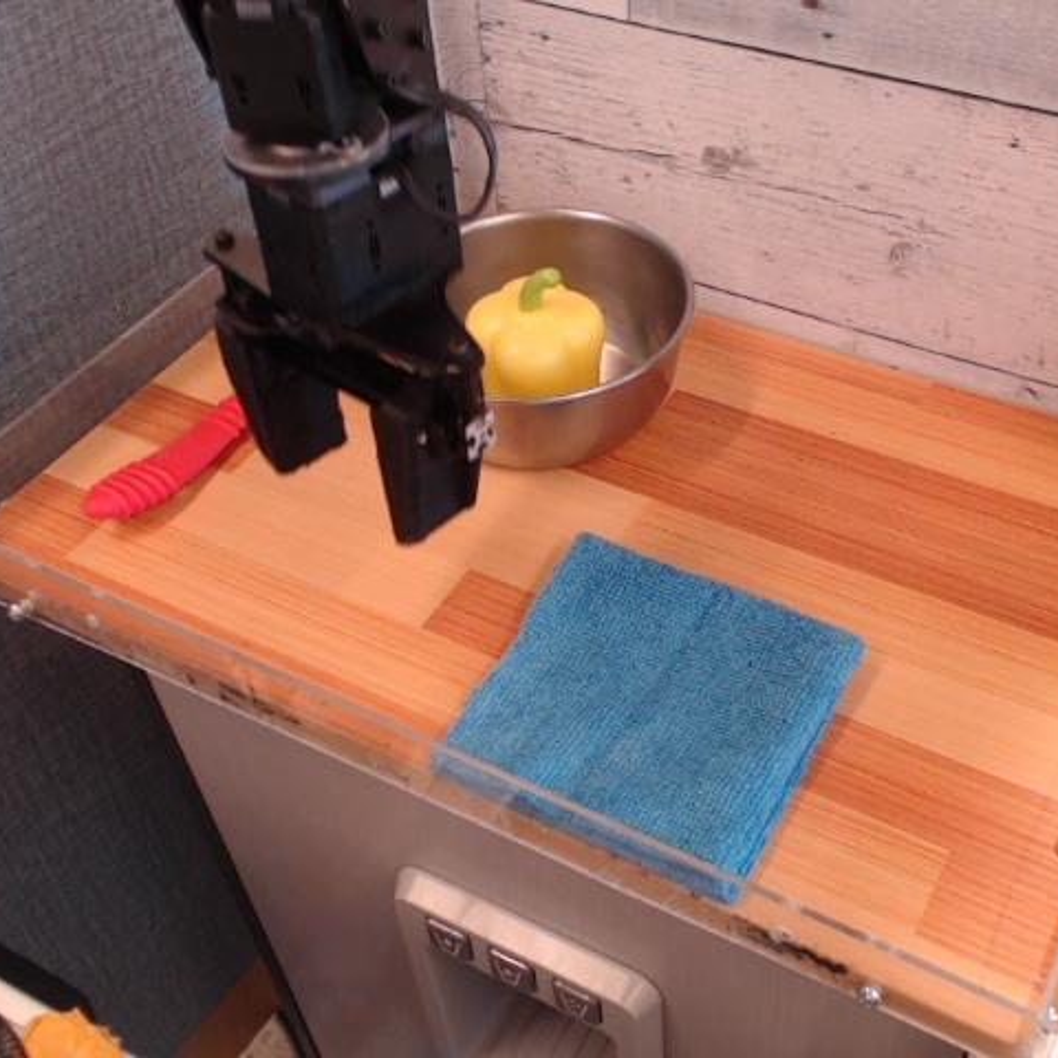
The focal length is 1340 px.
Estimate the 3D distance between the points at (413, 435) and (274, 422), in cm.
7.1
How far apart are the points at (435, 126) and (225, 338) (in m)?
0.089
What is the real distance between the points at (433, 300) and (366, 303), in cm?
1.8
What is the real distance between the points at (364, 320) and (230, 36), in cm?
7.6
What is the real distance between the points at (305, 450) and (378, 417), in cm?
7.1
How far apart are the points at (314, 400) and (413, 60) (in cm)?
11.4
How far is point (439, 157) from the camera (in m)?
0.347
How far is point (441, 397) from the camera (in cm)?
34.6
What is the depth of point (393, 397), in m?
0.356
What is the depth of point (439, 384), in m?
0.344
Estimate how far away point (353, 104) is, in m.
0.319
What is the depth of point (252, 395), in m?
0.385
